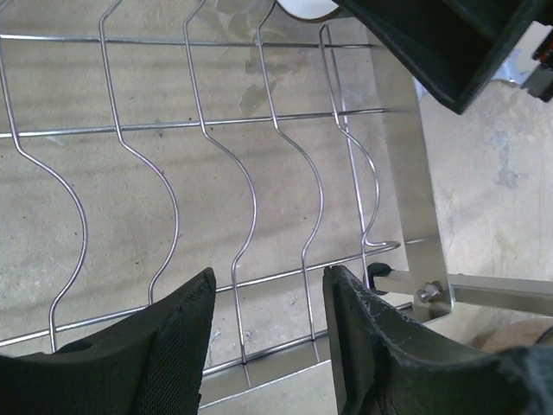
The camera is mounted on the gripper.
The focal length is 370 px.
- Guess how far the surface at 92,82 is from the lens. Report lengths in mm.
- Around 210 millimeters.
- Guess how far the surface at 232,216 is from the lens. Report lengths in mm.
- Around 234 millimeters.
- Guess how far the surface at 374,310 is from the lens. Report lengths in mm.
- Around 96 millimeters.
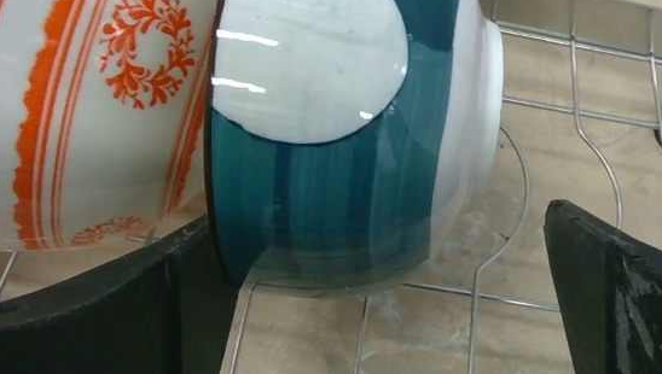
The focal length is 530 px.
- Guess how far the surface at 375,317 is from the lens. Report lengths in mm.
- Around 223 millimeters.
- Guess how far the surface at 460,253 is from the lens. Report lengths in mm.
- Around 233 millimeters.
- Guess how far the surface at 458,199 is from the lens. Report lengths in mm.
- Around 116 millimeters.
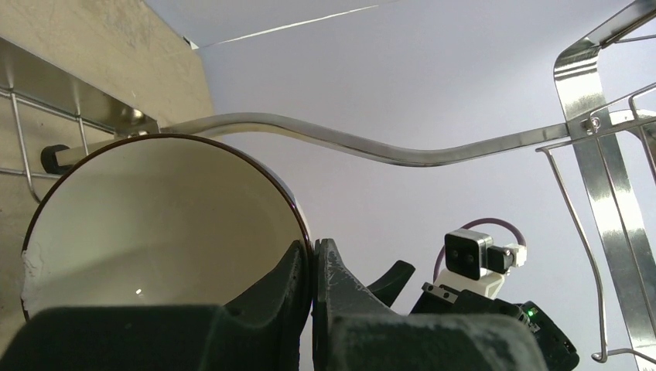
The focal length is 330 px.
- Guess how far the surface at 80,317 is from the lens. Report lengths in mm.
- Around 33 millimeters.
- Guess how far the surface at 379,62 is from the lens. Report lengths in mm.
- Around 670 millimeters.
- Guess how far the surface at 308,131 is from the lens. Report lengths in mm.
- Around 217 millimeters.
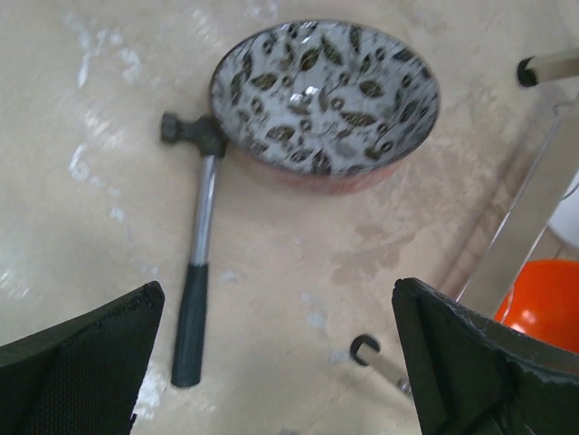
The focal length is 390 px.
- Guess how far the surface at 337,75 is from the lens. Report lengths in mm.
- Around 246 millimeters.
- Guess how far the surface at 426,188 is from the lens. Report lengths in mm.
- Around 295 millimeters.
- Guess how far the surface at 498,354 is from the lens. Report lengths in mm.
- Around 78 millimeters.
